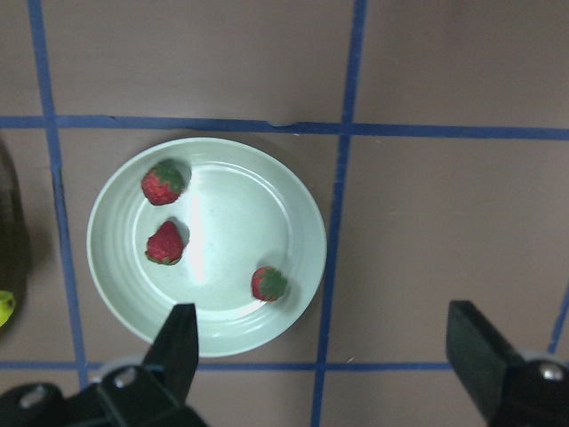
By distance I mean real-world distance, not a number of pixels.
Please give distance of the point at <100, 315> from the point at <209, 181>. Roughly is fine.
17 cm.
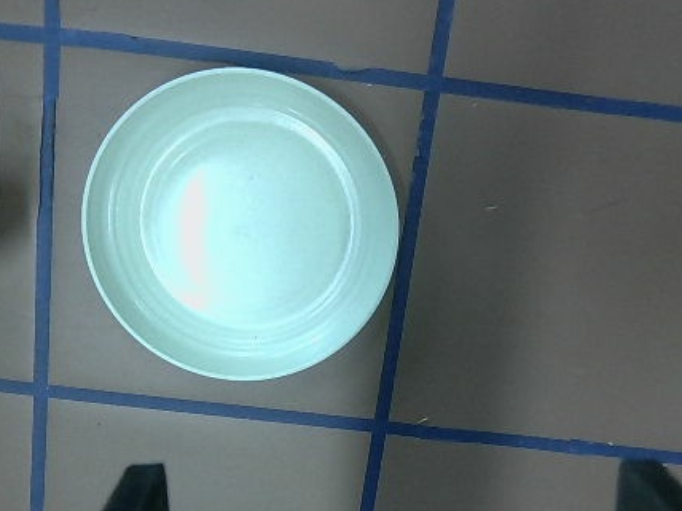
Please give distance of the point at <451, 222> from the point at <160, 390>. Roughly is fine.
23 cm.
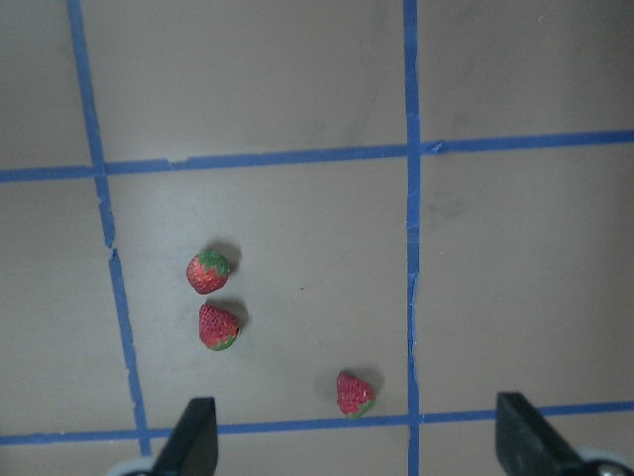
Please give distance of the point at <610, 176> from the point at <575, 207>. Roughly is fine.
4 cm.
